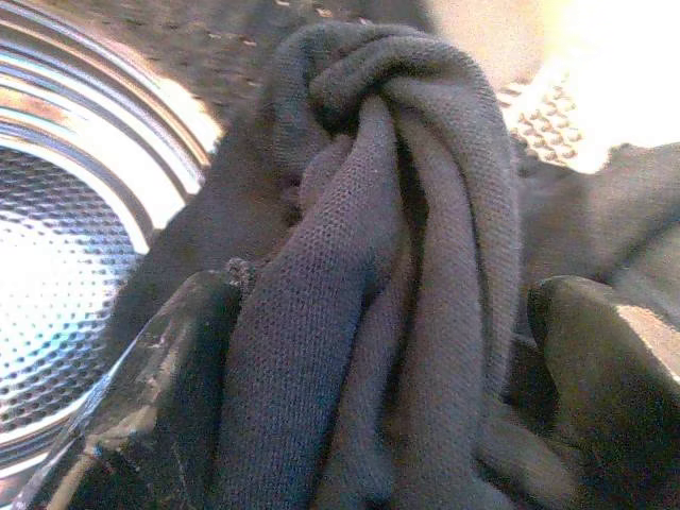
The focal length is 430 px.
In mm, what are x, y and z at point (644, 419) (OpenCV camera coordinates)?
(44, 24, 63)

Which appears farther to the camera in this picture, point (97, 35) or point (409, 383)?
point (97, 35)

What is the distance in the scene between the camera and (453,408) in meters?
0.067

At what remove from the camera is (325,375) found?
0.234 feet

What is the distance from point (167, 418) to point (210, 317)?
2.1 cm

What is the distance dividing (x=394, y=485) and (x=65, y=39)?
1.708 ft

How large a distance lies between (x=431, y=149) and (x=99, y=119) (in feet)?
1.677

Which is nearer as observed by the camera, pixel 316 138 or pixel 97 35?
pixel 316 138

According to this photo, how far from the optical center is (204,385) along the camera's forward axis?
0.071m

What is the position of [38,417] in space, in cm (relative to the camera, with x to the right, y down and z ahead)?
(-31.1, 16.6, 43.8)

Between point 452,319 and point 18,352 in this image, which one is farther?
point 18,352

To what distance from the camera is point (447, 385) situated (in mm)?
67

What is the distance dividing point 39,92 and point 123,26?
0.127 metres

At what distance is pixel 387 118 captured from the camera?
0.086m

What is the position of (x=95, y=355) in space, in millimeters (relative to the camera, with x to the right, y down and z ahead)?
(-266, 108, 461)

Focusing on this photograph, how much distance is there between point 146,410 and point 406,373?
1.56 inches

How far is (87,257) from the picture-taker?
19.20 inches

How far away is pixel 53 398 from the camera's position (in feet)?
1.461

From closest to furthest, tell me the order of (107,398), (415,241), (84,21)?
(107,398) → (415,241) → (84,21)

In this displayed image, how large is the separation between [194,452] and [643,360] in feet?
0.225

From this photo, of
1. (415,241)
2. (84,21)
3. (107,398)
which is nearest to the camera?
(107,398)

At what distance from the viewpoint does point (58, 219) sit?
487 mm

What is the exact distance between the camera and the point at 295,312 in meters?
0.071
